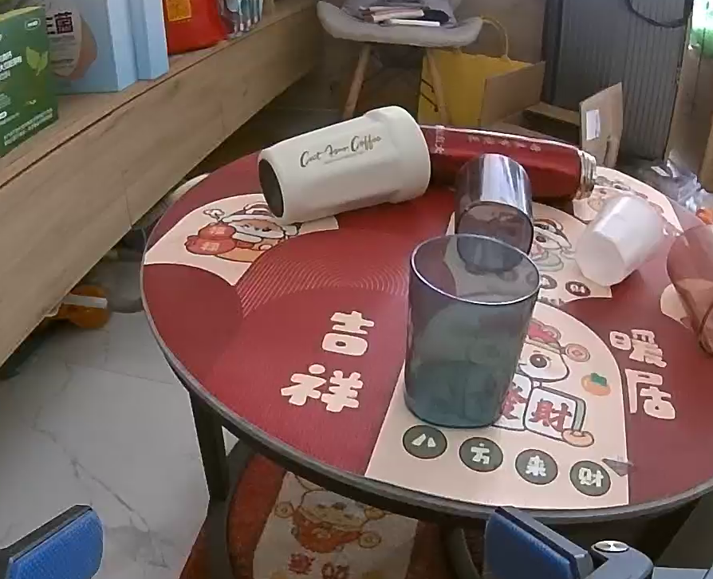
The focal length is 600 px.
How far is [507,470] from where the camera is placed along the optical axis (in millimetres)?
300

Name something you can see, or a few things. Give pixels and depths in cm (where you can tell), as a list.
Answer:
- smoky purple cup (493, 202): 43.5 cm
- white cup (616, 239): 43.1 cm
- round red table (269, 325): 39.7 cm
- cream tumbler (345, 163): 48.8 cm
- red flask (525, 150)
- blue-grey see-through cup (469, 333)

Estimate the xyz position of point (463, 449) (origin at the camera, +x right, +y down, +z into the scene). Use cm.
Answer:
(5.9, 8.5, 31.3)

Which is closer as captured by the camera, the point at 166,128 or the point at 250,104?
the point at 166,128

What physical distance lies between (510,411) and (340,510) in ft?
1.583

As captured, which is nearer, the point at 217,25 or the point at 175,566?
the point at 175,566

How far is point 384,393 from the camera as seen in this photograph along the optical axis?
34.7cm

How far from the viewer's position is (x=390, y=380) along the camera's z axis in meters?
0.356

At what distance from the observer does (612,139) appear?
157.2cm

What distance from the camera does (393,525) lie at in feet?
2.407

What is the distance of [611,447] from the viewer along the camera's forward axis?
12.42 inches

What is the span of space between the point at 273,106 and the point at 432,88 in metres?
0.528

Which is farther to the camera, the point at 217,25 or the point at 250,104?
the point at 250,104

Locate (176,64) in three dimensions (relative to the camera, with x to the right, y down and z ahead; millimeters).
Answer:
(-341, -455, 1085)

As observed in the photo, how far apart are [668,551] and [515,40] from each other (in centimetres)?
183.1

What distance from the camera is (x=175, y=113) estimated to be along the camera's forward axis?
1.090 m

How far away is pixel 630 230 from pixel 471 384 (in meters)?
0.230

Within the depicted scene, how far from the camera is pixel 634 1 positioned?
1.493m
